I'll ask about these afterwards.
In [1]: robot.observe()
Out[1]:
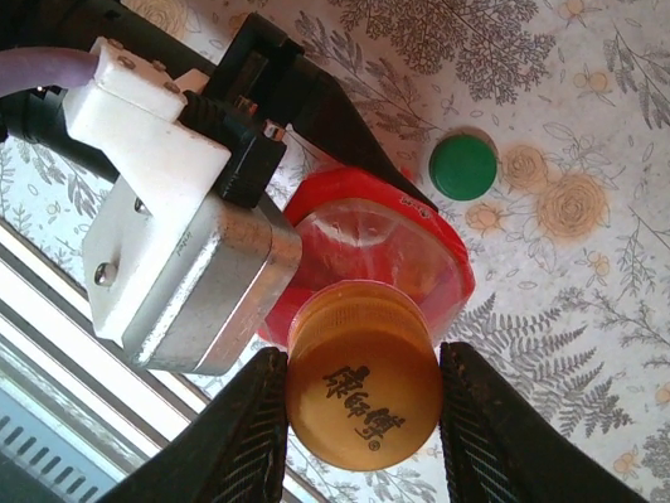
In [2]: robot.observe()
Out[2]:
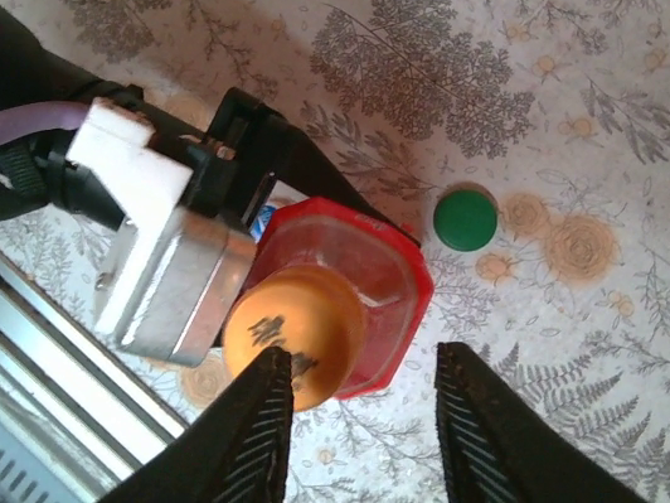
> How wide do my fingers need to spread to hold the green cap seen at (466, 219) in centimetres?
4.0
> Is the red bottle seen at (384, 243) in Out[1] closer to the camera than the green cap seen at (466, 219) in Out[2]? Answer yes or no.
yes
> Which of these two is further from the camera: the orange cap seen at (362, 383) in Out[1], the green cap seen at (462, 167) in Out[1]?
green cap
